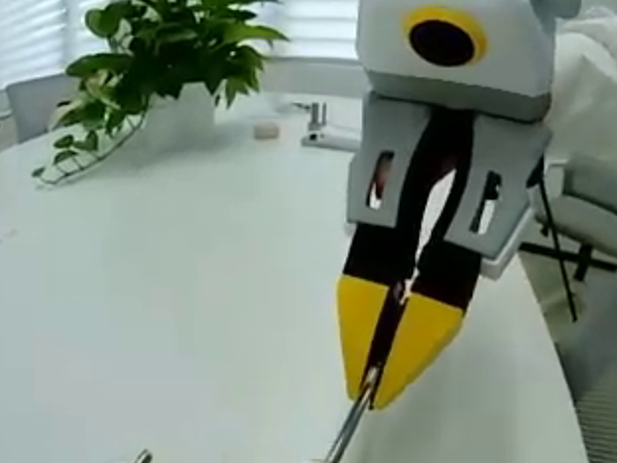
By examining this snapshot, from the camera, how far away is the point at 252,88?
3.055 ft

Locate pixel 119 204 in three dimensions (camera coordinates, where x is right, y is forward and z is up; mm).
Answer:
(-239, 496, 40)

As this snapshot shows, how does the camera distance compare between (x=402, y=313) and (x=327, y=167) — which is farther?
(x=327, y=167)

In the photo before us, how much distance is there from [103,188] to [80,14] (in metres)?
2.881

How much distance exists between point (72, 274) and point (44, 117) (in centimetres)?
135.7

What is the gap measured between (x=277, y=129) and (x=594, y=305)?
0.740 m

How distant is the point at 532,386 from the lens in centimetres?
22.9

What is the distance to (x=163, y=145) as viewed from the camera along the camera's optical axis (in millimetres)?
782

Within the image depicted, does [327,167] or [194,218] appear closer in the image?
[194,218]

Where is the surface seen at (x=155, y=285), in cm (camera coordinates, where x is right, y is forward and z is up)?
(-12.4, 32.2, -4.1)

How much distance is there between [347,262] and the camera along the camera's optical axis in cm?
16.5

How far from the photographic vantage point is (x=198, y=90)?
2.324 ft

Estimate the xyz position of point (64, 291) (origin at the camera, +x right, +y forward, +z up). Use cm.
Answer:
(-20.5, 30.6, -4.4)

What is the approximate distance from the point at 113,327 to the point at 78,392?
0.218 ft

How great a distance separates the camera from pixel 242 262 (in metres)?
0.364

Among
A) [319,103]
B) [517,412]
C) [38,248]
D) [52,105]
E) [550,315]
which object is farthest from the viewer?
[550,315]

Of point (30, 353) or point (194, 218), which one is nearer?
point (30, 353)

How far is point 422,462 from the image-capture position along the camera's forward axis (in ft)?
0.590

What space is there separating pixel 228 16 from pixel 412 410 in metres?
0.750

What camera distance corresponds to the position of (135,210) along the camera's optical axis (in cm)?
47.3

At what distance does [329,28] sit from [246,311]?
221.4cm

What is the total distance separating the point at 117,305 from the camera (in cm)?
29.3

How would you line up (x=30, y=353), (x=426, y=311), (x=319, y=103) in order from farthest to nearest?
(x=319, y=103)
(x=30, y=353)
(x=426, y=311)
